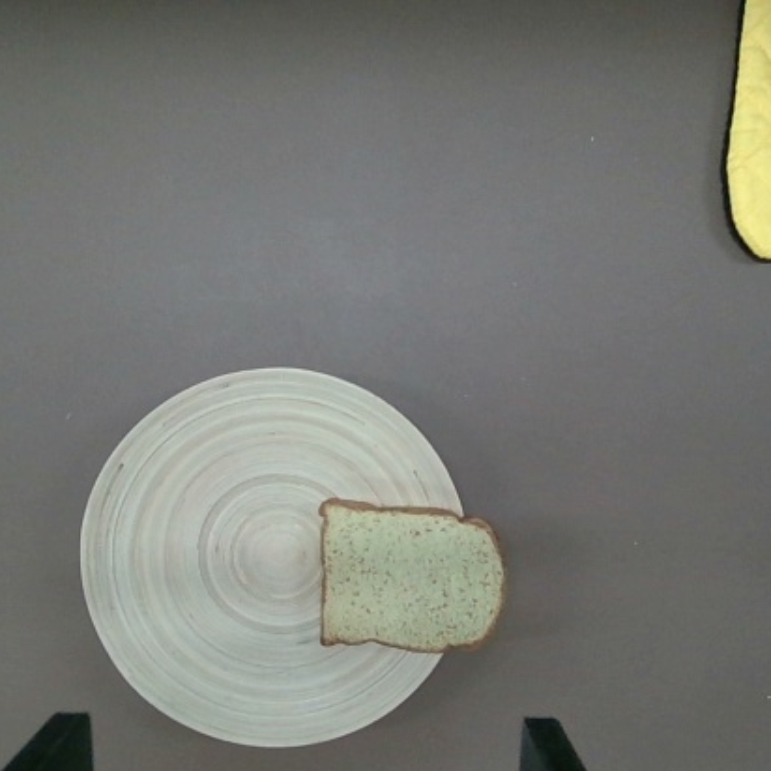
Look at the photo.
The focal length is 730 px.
I'm curious how wide the bread is. Measure in inches. -> about 5 inches
How far does the bread lie from the point of view of this shot (inches)? -> about 22 inches
